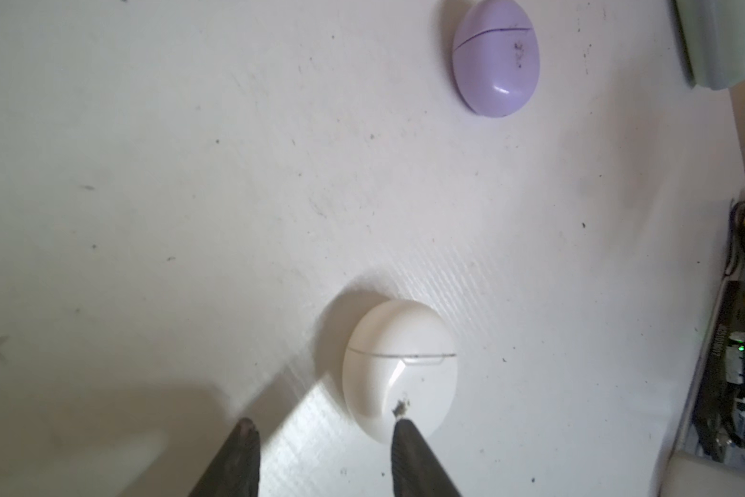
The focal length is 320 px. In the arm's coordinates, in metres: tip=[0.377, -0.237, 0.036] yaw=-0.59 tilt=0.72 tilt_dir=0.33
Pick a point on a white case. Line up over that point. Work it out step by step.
White case: pixel (400, 367)
Spot straight below the gripper: (295, 414)
Error right in the picture ≈ 0.030 m
Error up in the picture ≈ 0.016 m
Picture right, in the arm's axes = (cos(yaw), sin(yaw)) = (cos(-0.59), sin(-0.59)) = (0.831, -0.556)
Picture up, in the arm's axes = (-sin(yaw), cos(yaw)) = (0.556, 0.831)
Move = error right · picture right + error up · picture up = 0.030 · (0.831, -0.556) + 0.016 · (0.556, 0.831) = (0.034, -0.003) m
Target = tip + move = (0.377, -0.237) + (0.034, -0.003) = (0.411, -0.240) m
Distance to move = √(0.034² + (-0.003)²) = 0.034 m
Lined up before the move (within 0.02 m)? 0.034 ≥ 0.02, so no
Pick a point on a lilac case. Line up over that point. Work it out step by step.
Lilac case: pixel (496, 54)
Spot straight below the gripper: (295, 414)
Error right in the picture ≈ 0.080 m
Error up in the picture ≈ 0.136 m
Picture right, in the arm's axes = (cos(yaw), sin(yaw)) = (cos(-0.59), sin(-0.59)) = (0.831, -0.556)
Picture up, in the arm's axes = (-sin(yaw), cos(yaw)) = (0.556, 0.831)
Move = error right · picture right + error up · picture up = 0.080 · (0.831, -0.556) + 0.136 · (0.556, 0.831) = (0.142, 0.069) m
Target = tip + move = (0.377, -0.237) + (0.142, 0.069) = (0.519, -0.168) m
Distance to move = √(0.142² + 0.069²) = 0.158 m
Lined up before the move (within 0.02 m)? 0.158 ≥ 0.02, so no
